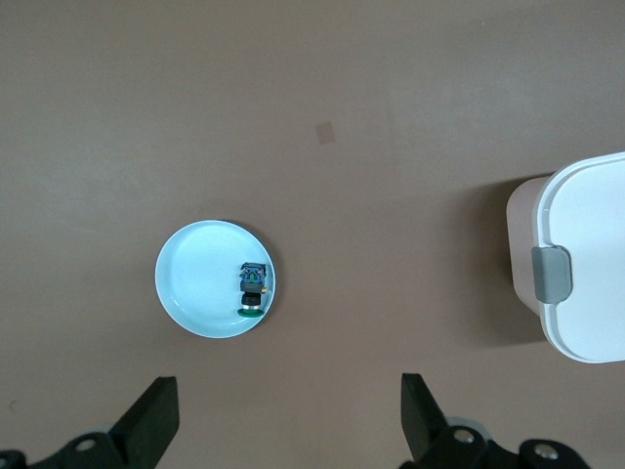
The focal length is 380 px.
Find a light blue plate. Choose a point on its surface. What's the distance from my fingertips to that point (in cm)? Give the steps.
Where the fingertips would meet: at (291, 381), depth: about 16.4 cm
Light blue plate: at (200, 283), depth: about 59.1 cm
Ahead = object depth - fingertip depth = 59.1 - 16.4 = 42.7 cm
Right of the fingertips: about -16.9 cm
Down from the fingertips: about 0.8 cm
Distance = sqrt(ahead^2 + right^2 + down^2) = sqrt(42.7^2 + (-16.9)^2 + 0.8^2) = 45.9 cm
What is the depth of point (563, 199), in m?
0.405
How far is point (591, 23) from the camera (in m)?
0.515
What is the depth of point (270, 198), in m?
0.570
